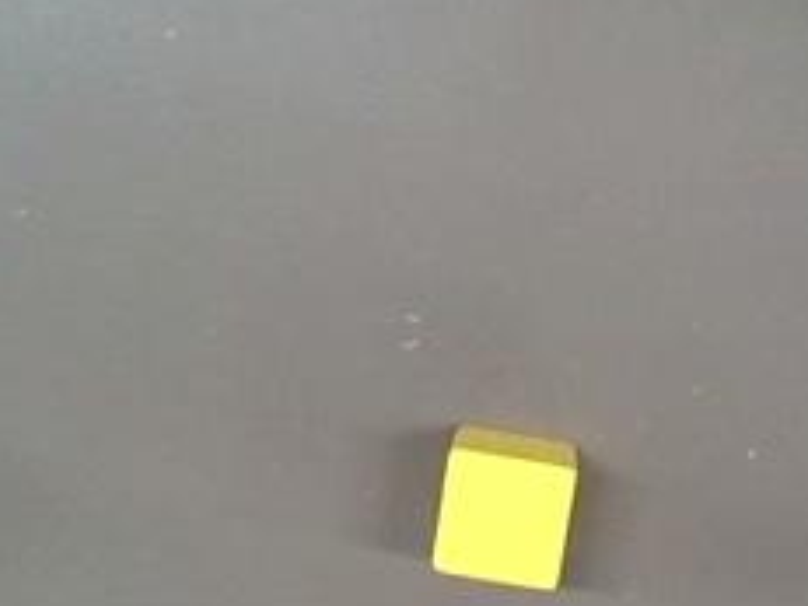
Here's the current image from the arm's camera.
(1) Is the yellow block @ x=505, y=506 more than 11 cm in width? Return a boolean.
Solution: False
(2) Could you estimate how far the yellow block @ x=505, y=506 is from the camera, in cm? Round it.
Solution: 52
